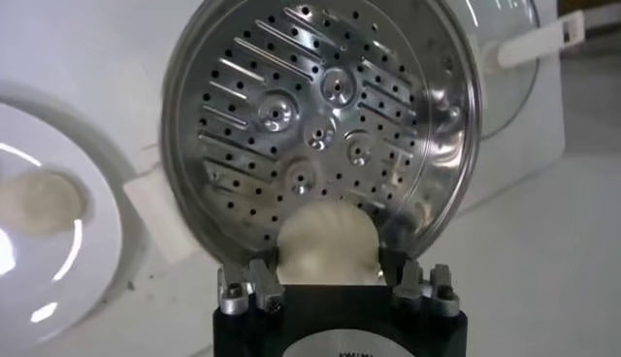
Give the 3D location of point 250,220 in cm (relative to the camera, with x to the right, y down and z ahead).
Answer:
(-6.6, 4.0, 33.8)

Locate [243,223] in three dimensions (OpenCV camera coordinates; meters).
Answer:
(-0.074, 0.043, 0.335)

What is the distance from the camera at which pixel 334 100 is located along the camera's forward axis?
33.8 centimetres

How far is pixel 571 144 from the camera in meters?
0.73

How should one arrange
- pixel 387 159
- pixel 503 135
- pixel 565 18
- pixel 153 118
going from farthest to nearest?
pixel 503 135
pixel 565 18
pixel 153 118
pixel 387 159

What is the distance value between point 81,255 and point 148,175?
246 mm

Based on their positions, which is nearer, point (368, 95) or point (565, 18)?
point (368, 95)

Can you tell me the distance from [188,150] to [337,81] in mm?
164

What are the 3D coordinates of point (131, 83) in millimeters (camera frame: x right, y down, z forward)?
(-230, -124, 402)

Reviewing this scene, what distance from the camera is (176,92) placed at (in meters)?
0.24

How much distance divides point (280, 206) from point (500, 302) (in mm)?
411

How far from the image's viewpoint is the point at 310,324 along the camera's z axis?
0.456 feet

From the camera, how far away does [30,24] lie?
359 millimetres

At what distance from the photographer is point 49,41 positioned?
1.204 feet

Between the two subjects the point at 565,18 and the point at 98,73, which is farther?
the point at 565,18

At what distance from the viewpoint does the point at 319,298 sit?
0.515 feet

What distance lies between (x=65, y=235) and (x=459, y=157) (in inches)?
18.97

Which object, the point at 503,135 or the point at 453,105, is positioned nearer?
the point at 453,105

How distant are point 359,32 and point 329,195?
0.17 m

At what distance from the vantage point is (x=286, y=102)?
32.4 cm

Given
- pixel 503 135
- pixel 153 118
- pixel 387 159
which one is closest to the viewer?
pixel 387 159

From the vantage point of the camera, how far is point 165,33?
1.328ft

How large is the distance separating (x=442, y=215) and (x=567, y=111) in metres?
0.85
